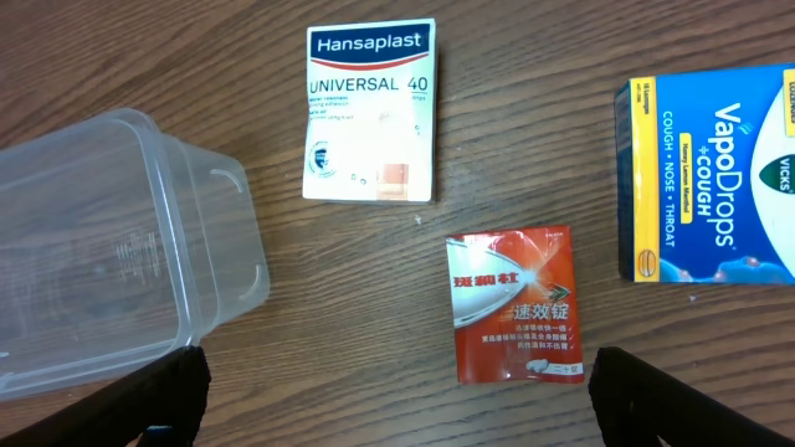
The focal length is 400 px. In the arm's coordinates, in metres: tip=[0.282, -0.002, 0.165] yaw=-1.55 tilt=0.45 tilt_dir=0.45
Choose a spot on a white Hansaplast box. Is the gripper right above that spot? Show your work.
White Hansaplast box: at (370, 109)
Where the gripper would land: (444, 277)
Offset right in the picture ≈ -0.043 m
Offset up in the picture ≈ 0.098 m
Picture right, in the arm's axes = (cos(yaw), sin(yaw)) = (cos(-1.55), sin(-1.55)) = (0.021, -1.000)
Picture up, in the arm's axes = (-sin(yaw), cos(yaw)) = (1.000, 0.021)
Move = offset right × picture right + offset up × picture up = -0.043 × (0.021, -1.000) + 0.098 × (1.000, 0.021) = (0.097, 0.045) m
New position = tip + move = (0.282, -0.002) + (0.097, 0.045) = (0.379, 0.043) m
Length of the move = √(0.097² + 0.045²) = 0.107 m
Lined up (within 0.02 m)? 0.107 ≥ 0.02, so no
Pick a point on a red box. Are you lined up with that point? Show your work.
Red box: at (516, 304)
Where the gripper would land: (444, 277)
Offset right in the picture ≈ 0.041 m
Offset up in the picture ≈ -0.015 m
Picture right, in the arm's axes = (cos(yaw), sin(yaw)) = (cos(-1.55), sin(-1.55)) = (0.021, -1.000)
Picture up, in the arm's axes = (-sin(yaw), cos(yaw)) = (1.000, 0.021)
Move = offset right × picture right + offset up × picture up = 0.041 × (0.021, -1.000) + (-0.015) × (1.000, 0.021) = (-0.014, -0.041) m
New position = tip + move = (0.282, -0.002) + (-0.014, -0.041) = (0.268, -0.043) m
Length of the move = √((-0.014)² + (-0.041)²) = 0.043 m
Lined up (within 0.02 m)? 0.043 ≥ 0.02, so no
